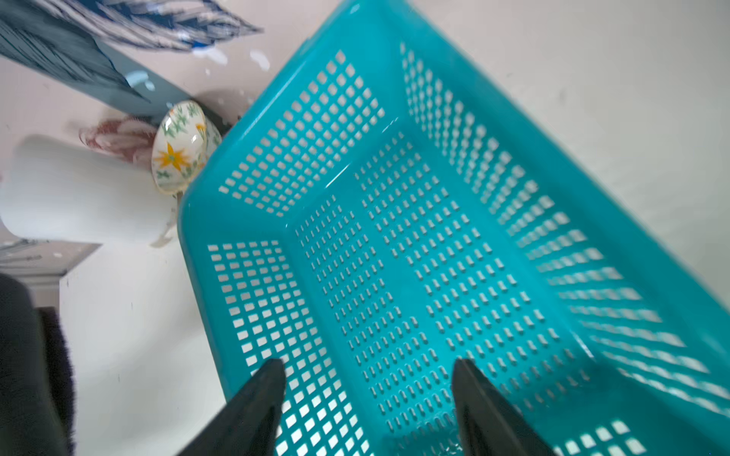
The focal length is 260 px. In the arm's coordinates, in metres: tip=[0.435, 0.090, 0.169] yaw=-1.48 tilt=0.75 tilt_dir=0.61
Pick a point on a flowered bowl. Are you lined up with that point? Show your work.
Flowered bowl: pixel (180, 148)
Where the gripper would land if lowered straight down: (436, 315)
Error right in the picture: about -0.324 m
Error up in the picture: about 0.190 m
Picture right, in the arm's axes = (cos(yaw), sin(yaw)) = (cos(-1.48), sin(-1.48)) = (0.091, -0.996)
Picture up, in the arm's axes = (-sin(yaw), cos(yaw)) = (0.996, 0.091)
Move = error right * picture right + error up * picture up = -0.324 * (0.091, -0.996) + 0.190 * (0.996, 0.091) = (0.160, 0.340) m
Goal = tip + move = (0.435, 0.090) + (0.160, 0.340) = (0.595, 0.430) m
Distance to move = sqrt(0.160^2 + 0.340^2) = 0.376 m
Lined up (within 0.02 m)? 0.376 >= 0.02, so no
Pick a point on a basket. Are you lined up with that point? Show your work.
Basket: pixel (616, 244)
Where the gripper would land if lowered straight down: (436, 315)
Error right in the picture: about 0.100 m
Error up in the picture: about 0.046 m
Picture right, in the arm's axes = (cos(yaw), sin(yaw)) = (cos(-1.48), sin(-1.48)) = (0.091, -0.996)
Picture up, in the arm's axes = (-sin(yaw), cos(yaw)) = (0.996, 0.091)
Move = error right * picture right + error up * picture up = 0.100 * (0.091, -0.996) + 0.046 * (0.996, 0.091) = (0.055, -0.095) m
Goal = tip + move = (0.435, 0.090) + (0.055, -0.095) = (0.490, -0.005) m
Distance to move = sqrt(0.055^2 + (-0.095)^2) = 0.110 m
Lined up (within 0.02 m)? 0.110 >= 0.02, so no
